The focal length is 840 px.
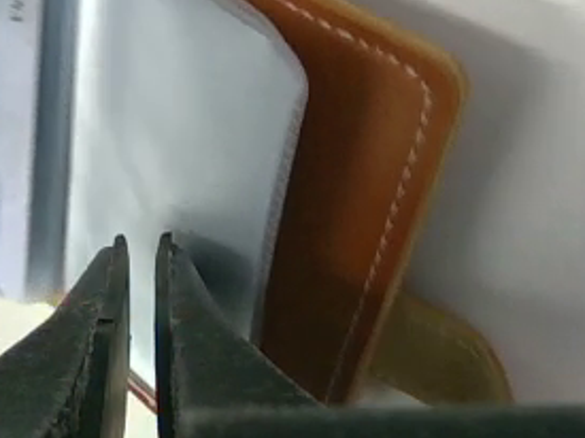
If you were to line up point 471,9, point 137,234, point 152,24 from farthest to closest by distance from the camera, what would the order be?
point 137,234 → point 152,24 → point 471,9

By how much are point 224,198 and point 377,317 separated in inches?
1.19

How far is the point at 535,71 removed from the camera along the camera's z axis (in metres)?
0.110

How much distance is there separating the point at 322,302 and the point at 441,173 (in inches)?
1.14

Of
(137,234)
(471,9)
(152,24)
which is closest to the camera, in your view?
(471,9)

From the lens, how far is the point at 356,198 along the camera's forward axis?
0.125m

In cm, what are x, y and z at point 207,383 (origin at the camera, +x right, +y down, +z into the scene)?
(-0.9, 1.7, 8.7)

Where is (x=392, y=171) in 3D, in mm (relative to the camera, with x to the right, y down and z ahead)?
(14, -7, 119)

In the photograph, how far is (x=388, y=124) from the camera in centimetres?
11.7

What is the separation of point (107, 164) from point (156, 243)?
17 mm

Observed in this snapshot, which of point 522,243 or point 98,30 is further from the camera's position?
point 98,30

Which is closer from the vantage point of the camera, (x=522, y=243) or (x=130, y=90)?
(x=522, y=243)

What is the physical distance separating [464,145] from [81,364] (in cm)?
6.0

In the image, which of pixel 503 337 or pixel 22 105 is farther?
pixel 22 105

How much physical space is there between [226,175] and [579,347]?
0.185ft

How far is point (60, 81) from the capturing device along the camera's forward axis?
150 millimetres

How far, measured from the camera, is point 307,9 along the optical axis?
0.385 ft

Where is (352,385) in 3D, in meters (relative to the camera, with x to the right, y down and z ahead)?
(0.009, 0.027, 0.139)

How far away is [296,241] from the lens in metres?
0.135

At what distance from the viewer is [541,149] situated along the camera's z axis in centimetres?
11.3

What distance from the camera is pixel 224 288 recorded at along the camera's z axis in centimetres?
14.3

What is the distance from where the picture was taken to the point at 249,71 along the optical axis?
12.3 centimetres

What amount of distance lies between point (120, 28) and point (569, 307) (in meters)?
0.081
